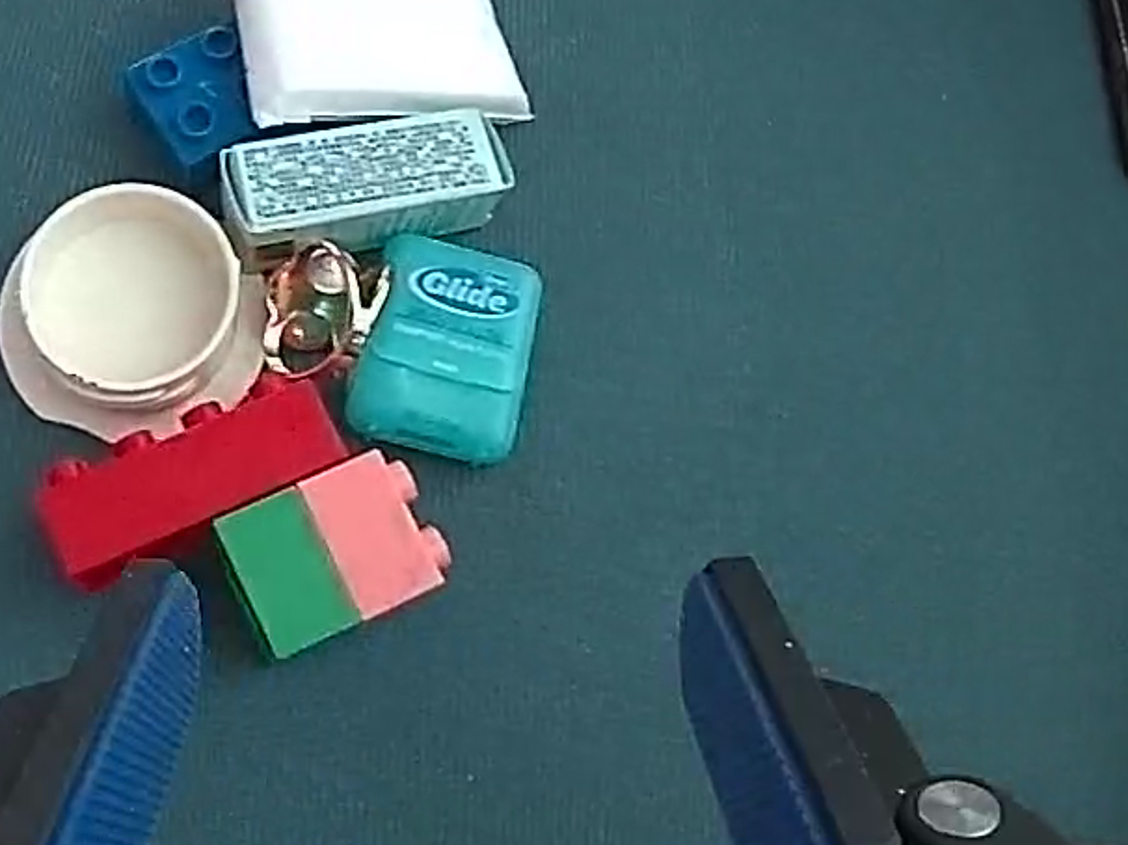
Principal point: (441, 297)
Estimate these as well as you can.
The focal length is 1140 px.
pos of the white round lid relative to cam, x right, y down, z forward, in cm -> (-6.8, 0.0, 24.8)
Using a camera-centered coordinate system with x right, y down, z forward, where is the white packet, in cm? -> (-1.4, -6.7, 27.7)
